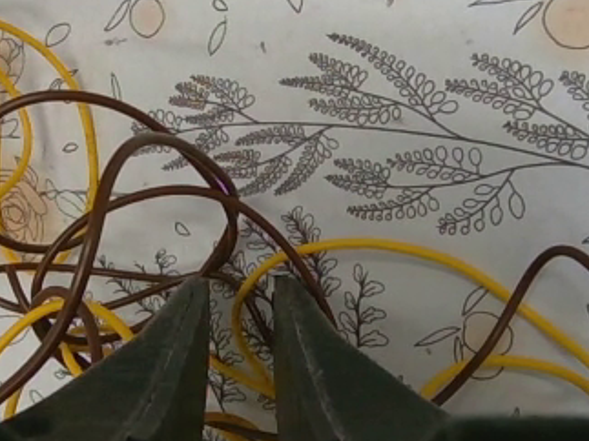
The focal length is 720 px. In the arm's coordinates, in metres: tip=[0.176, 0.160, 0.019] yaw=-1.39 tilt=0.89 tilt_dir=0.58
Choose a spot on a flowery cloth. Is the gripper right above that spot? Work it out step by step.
Flowery cloth: at (487, 11)
Where the gripper would land: (255, 288)
Error right in the image: about 0.047 m
Error up in the image: about 0.055 m
Image right, in the arm's axes = (cos(yaw), sin(yaw)) = (cos(-1.39), sin(-1.39)) = (0.180, -0.984)
Image up, in the arm's axes = (-sin(yaw), cos(yaw)) = (0.984, 0.180)
Move = error right * image right + error up * image up = 0.047 * (0.180, -0.984) + 0.055 * (0.984, 0.180) = (0.063, -0.036) m
Target = tip + move = (0.176, 0.160) + (0.063, -0.036) = (0.239, 0.124) m
Distance to move = sqrt(0.063^2 + (-0.036)^2) = 0.073 m
Lined up (within 0.02 m)? 0.073 >= 0.02, so no
